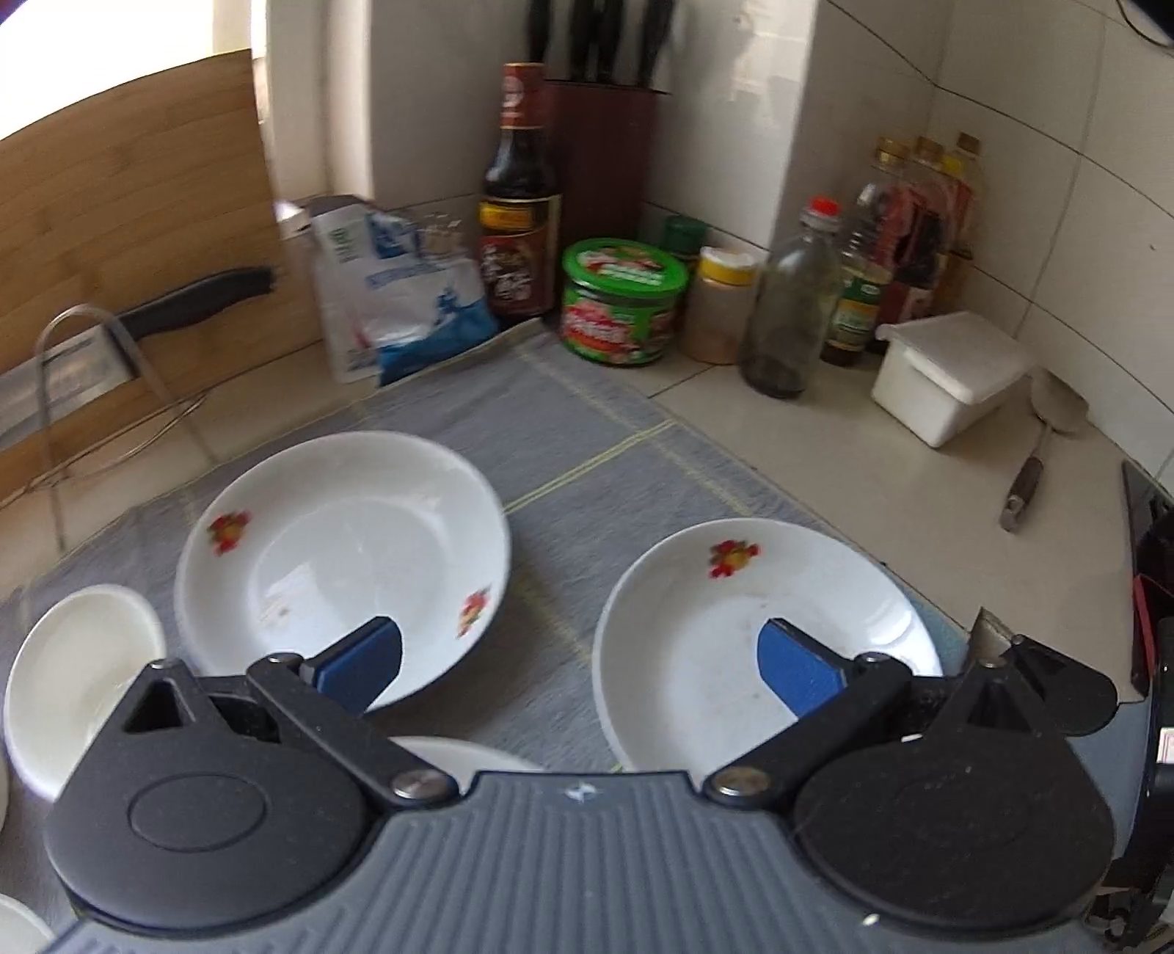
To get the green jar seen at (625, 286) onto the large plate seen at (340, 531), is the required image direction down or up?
Down

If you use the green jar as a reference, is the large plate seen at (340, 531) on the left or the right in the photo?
Left

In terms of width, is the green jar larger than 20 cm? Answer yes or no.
No

